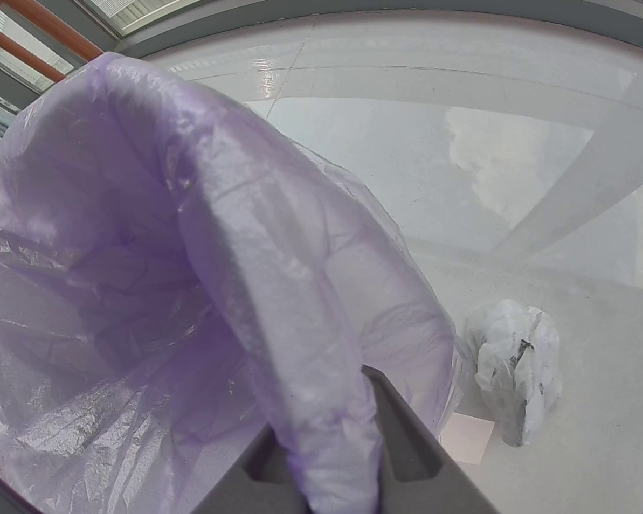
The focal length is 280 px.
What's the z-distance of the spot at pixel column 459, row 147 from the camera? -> 0.263 m
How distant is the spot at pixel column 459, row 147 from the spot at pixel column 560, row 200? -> 0.120 m
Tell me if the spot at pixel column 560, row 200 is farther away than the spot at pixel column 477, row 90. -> nope
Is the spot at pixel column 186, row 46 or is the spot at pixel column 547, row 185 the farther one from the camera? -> the spot at pixel column 186, row 46
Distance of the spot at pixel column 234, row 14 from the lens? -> 0.421 m
